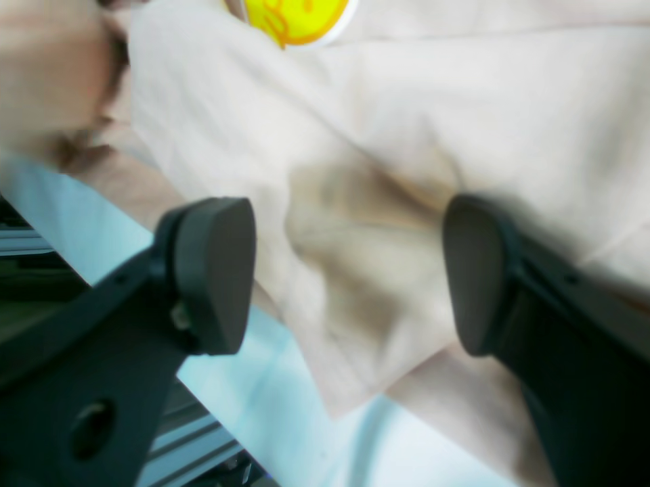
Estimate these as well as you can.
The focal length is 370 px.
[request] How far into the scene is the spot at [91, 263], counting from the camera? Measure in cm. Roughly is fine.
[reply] Approx. 30 cm.
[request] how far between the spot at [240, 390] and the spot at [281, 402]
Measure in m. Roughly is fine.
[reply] Approx. 0.03 m.
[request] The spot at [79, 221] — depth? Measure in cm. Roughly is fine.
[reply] Approx. 31 cm.
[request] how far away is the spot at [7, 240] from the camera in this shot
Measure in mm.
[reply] Approx. 843 mm.
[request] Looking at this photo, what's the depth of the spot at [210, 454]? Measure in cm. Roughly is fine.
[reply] Approx. 28 cm.
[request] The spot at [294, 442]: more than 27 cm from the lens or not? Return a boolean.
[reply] False
